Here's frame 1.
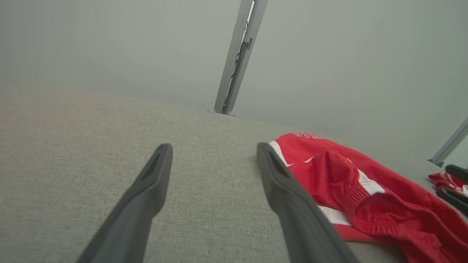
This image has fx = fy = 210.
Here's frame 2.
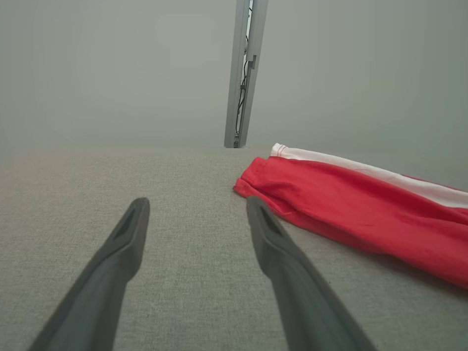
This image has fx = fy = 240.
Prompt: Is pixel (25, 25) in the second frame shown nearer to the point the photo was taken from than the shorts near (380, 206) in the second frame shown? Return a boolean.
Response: false

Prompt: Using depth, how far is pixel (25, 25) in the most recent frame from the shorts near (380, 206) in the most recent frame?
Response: 813 millimetres

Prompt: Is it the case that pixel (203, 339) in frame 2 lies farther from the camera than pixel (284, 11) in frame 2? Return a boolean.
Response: false

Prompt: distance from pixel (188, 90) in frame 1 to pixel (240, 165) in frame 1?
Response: 469 millimetres

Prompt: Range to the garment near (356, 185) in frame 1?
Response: 243 millimetres

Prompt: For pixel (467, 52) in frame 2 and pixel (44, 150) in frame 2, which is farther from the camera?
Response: pixel (467, 52) in frame 2

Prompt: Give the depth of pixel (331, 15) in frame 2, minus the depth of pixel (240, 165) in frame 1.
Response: 316 millimetres

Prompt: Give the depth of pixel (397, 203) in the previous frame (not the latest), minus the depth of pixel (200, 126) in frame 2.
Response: -464 millimetres

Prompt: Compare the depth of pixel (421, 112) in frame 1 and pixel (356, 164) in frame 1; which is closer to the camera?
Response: pixel (356, 164) in frame 1

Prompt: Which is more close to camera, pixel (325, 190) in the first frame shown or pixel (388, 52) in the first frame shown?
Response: pixel (325, 190) in the first frame shown

